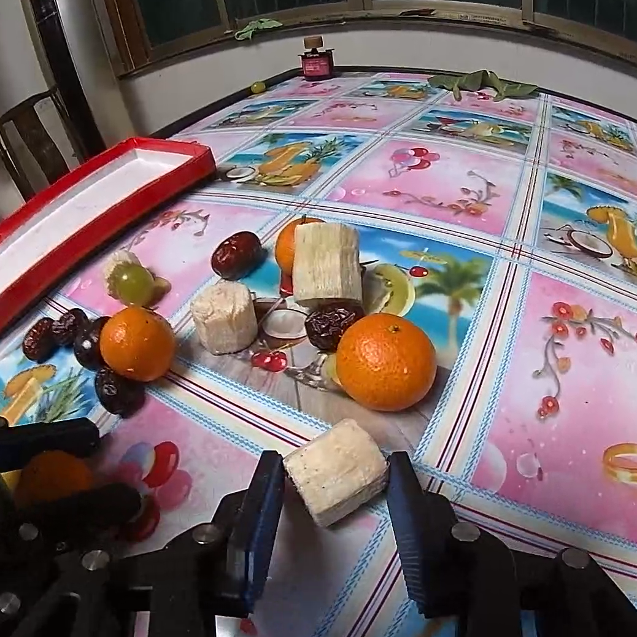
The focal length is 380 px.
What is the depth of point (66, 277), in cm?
24.3
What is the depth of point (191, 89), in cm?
139.3
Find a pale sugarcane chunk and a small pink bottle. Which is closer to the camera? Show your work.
Pale sugarcane chunk: pixel (337, 478), depth: about 10.8 cm
Small pink bottle: pixel (317, 62), depth: about 51.7 cm
Depths: 10.8 < 51.7
Answer: pale sugarcane chunk
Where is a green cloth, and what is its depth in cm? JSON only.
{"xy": [482, 84], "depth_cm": 43.6}
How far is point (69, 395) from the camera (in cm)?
17.0
